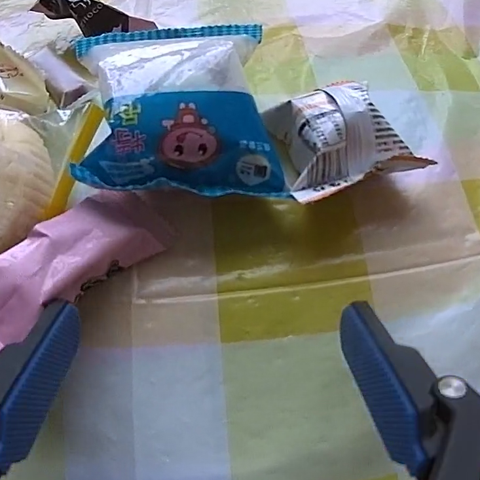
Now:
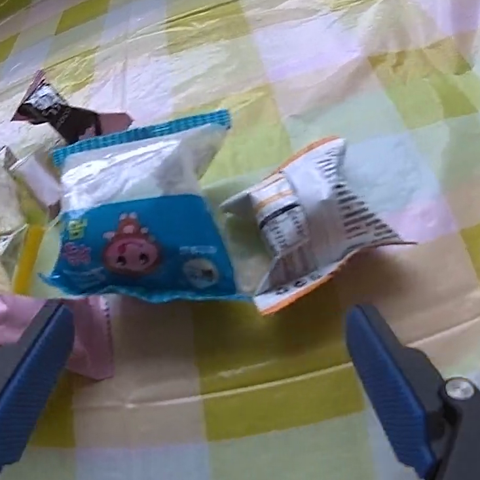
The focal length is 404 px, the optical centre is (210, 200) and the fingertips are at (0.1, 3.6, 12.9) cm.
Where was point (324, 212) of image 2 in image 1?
[360, 122]
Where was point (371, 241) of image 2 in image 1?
[396, 157]
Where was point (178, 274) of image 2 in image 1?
[230, 169]
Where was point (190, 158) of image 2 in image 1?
[238, 60]
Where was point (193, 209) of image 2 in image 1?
[246, 107]
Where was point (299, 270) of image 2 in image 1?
[334, 173]
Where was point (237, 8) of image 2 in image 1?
out of view
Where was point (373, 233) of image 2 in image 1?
[398, 151]
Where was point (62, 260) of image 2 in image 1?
[103, 150]
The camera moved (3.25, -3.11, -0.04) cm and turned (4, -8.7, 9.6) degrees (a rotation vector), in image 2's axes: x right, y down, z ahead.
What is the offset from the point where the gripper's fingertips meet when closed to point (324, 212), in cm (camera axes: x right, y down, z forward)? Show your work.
In image 1: (360, 122)
Lens distortion: large, but it has little effect on this depth
Corrected for the turn = (360, 122) rotated by (-4, 8.7, -9.6) degrees = (418, 116)
Parallax in y = 116 - 212 = -96 px
Pixels from centre = 116 - 200 = -84 px
Depth = (focal length * move down - pixels from centre * move ahead) / parallax = (404 * (-3.11) - (-84) * (-0.04)) / (-96) = (-1256.44 - 3.36) / (-96) = -1259.8 / (-96) = 13.1 cm
Right of the camera = (x - centre x) * depth / focal length = (324 - 210) * 13.1 / 404 = 3.7 cm
Down from the camera = (y - centre y) * depth / focal length = (212 - 200) * 13.1 / 404 = 0.4 cm
Offset = (right, down, depth) - fingertips = (3.7, 0.4, 13.1) - (0.1, 3.6, 12.9) = (3.6, -3.2, 0.2) cm
Between the fingers? no
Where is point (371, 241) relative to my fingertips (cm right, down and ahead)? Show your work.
In image 1: (396, 157)
Lens distortion: large, but it has little effect on this depth
Corrected for the turn = (396, 157) rotated by (-4, 8.7, -9.6) degrees = (466, 145)
Parallax in y = 145 - 241 = -96 px
Pixels from centre = 145 - 200 = -55 px
Depth = (focal length * move down - pixels from centre * move ahead) / parallax = (404 * (-3.11) - (-55) * (-0.04)) / (-96) = (-1256.44 - 2.2) / (-96) = -1258.64 / (-96) = 13.1 cm
Right of the camera: about 5.5 cm
Down from the camera: about 1.4 cm
Offset = (right, down, depth) - fingertips = (5.5, 1.4, 13.1) - (0.1, 3.6, 12.9) = (5.4, -2.2, 0.2) cm
Between the fingers? no
